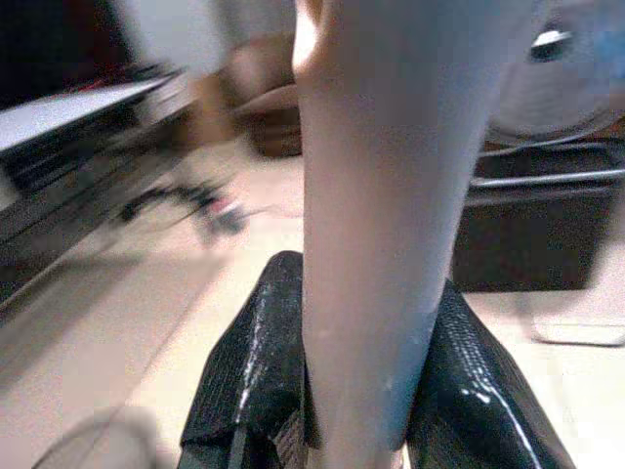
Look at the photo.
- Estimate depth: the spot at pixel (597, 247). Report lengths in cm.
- About 93.0 cm
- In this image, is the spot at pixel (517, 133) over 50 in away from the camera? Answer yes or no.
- No
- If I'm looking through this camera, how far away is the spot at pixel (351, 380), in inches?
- About 2.4 in
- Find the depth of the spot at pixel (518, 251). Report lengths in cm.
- About 96.5 cm
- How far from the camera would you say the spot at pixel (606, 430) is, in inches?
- About 29.3 in
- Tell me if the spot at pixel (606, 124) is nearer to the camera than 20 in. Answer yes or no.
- No
